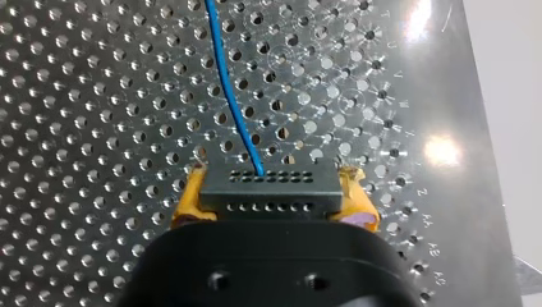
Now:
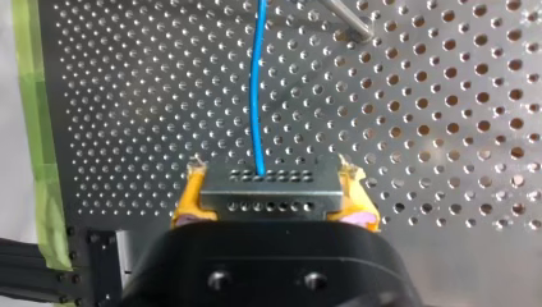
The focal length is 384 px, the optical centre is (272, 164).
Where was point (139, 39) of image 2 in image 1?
out of view
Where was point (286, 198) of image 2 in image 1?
moved
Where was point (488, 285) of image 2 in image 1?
out of view
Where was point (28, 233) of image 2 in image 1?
out of view
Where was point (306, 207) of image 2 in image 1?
moved
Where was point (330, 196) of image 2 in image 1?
moved
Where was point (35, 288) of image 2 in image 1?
out of view
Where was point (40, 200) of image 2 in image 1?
out of view
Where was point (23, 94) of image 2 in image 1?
out of view
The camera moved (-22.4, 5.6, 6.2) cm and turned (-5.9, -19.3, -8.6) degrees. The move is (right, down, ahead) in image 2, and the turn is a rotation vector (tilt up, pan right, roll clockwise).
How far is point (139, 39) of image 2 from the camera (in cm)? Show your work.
Match in image 1: out of view, so can't triangulate
Depth ≈ 40.4 cm
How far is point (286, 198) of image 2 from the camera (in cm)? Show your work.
Match in image 1: it moved, so can't triangulate
Depth ≈ 11.0 cm
